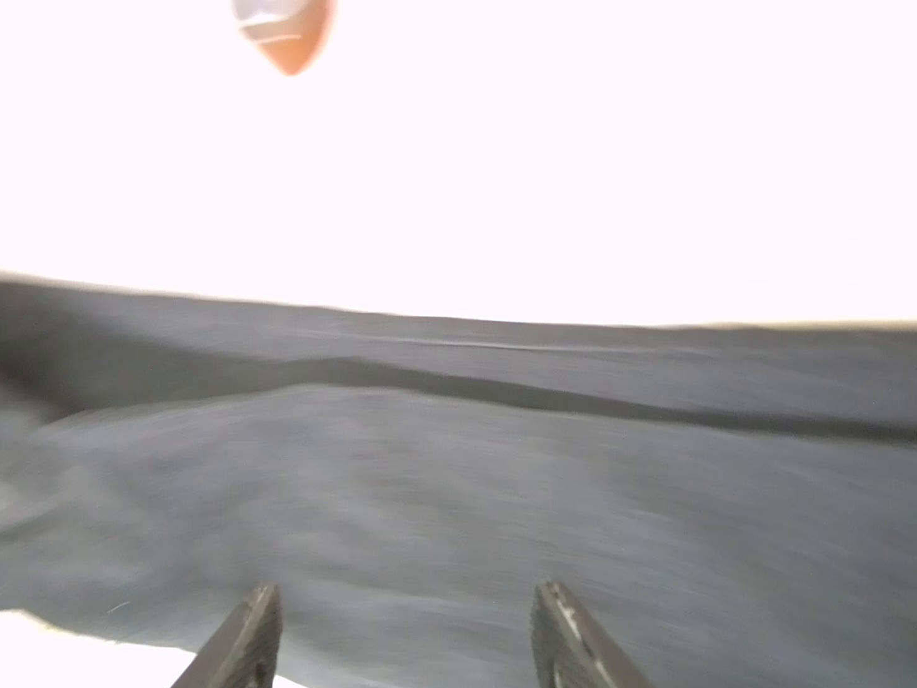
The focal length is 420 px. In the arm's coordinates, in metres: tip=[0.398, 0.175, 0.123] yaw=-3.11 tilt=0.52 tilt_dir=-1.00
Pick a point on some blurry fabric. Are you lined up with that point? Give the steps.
Blurry fabric: at (457, 486)
Where the gripper would land: (467, 481)
Error right in the picture ≈ -0.005 m
Error up in the picture ≈ -0.003 m
Picture right, in the arm's axes = (cos(yaw), sin(yaw)) = (cos(-3.11), sin(-3.11)) = (-1.000, -0.032)
Picture up, in the arm's axes = (-sin(yaw), cos(yaw)) = (0.032, -1.000)
Move = error right * picture right + error up * picture up = -0.005 * (-1.000, -0.032) + (-0.003) * (0.032, -1.000) = (0.005, 0.003) m
Target = tip + move = (0.398, 0.175) + (0.005, 0.003) = (0.403, 0.178) m
Distance to move = sqrt(0.005^2 + 0.003^2) = 0.006 m
Lined up (within 0.02 m)? 0.006 < 0.02, so yes
